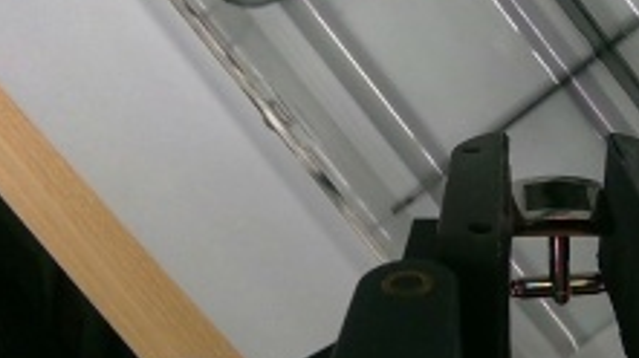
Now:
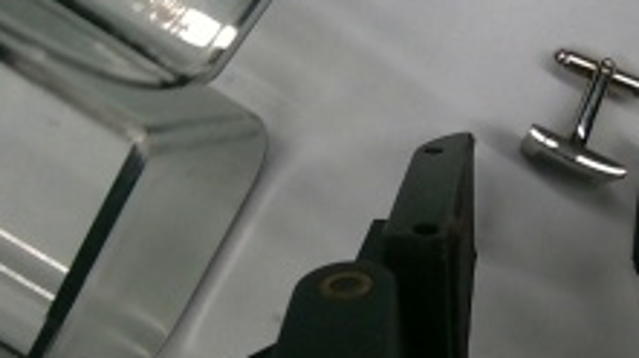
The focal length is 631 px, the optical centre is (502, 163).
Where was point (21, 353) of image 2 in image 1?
out of view
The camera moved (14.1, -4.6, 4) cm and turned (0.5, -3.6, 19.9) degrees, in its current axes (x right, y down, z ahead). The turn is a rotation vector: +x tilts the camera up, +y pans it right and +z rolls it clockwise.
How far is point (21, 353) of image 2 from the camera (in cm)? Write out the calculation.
Same point in image 1: out of view, so can't triangulate
Estimated depth ~ 12.0 cm
